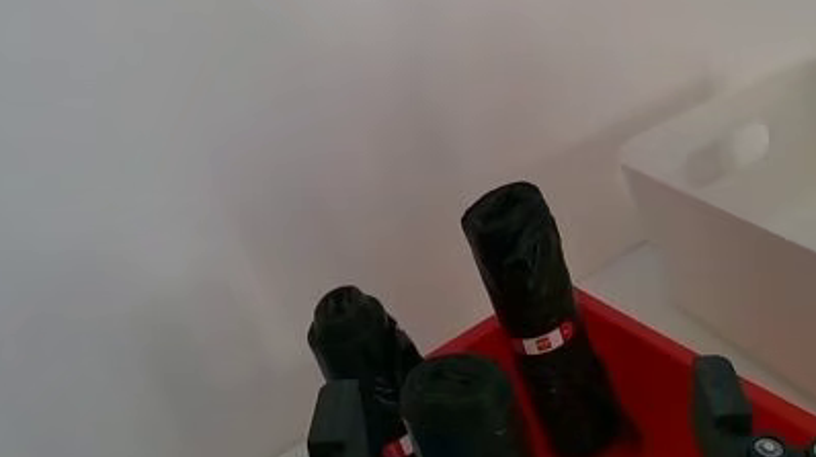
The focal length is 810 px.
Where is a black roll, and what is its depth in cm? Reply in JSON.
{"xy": [511, 228], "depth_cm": 39.6}
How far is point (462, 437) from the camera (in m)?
0.277
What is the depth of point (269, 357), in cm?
53.0
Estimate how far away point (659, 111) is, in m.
0.648
